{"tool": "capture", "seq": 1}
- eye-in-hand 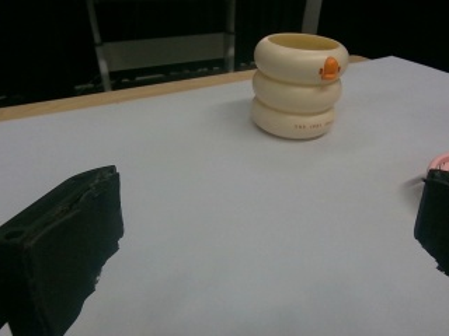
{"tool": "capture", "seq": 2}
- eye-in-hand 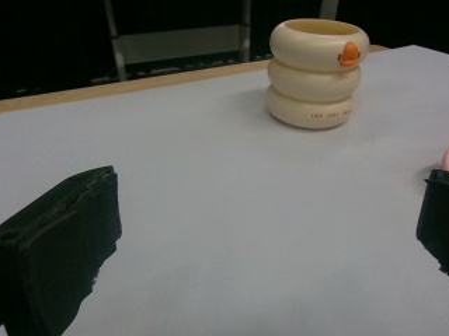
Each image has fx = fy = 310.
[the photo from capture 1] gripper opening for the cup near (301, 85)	9.5cm
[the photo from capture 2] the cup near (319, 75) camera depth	30.1cm
